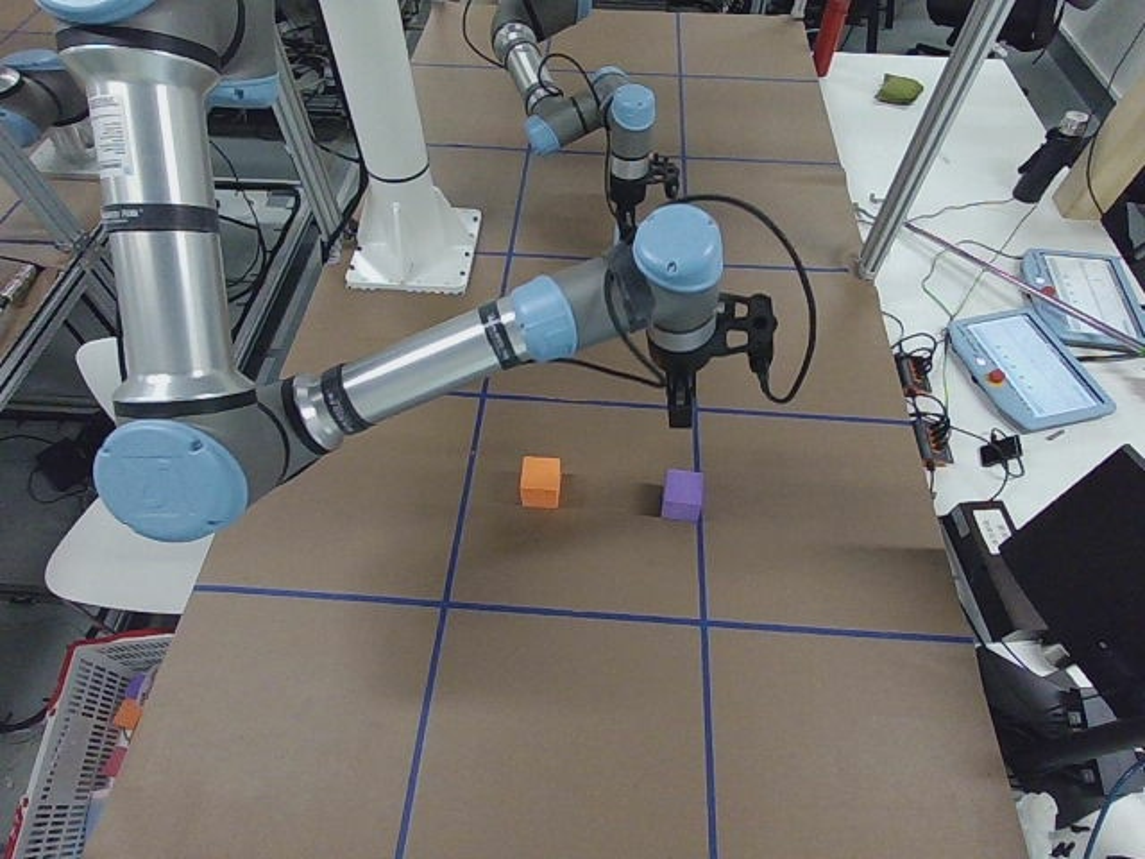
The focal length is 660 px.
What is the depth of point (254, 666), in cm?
96.8
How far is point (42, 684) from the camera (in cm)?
164.3
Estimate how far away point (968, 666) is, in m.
0.967
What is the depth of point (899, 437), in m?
1.200
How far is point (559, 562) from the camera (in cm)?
105.8
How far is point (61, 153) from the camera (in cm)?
168.9
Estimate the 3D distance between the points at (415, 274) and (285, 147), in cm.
33.5
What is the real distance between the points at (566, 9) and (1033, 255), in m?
1.242
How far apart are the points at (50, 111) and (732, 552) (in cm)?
182.2
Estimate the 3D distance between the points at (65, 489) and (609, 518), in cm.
176.7
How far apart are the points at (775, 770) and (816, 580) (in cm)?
29.0
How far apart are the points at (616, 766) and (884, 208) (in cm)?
113.8
